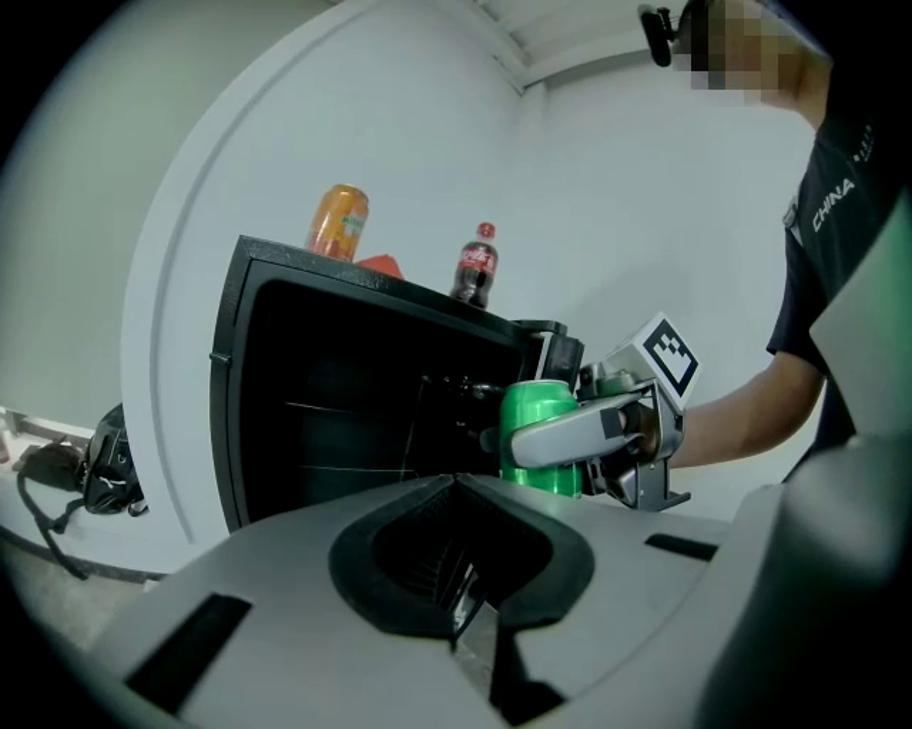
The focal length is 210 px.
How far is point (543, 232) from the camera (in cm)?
69.9
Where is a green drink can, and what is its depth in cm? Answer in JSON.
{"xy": [537, 400], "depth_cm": 15.5}
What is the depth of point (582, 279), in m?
0.60
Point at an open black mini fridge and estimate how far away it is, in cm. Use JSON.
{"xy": [358, 400], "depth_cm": 48.2}
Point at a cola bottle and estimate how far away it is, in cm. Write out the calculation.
Position in the image: (478, 266)
Edge pixels: (460, 259), (496, 268)
Span in the image = sqrt((496 - 460)**2 + (268 - 259)**2) = 37 px
Physical span ~ 5.7 cm
Distance from the camera = focal length * physical span / span in the image = 210 * 5.7 / 37 = 32.4 cm
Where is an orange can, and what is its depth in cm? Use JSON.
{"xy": [338, 224], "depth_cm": 21.3}
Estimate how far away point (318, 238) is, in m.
0.21
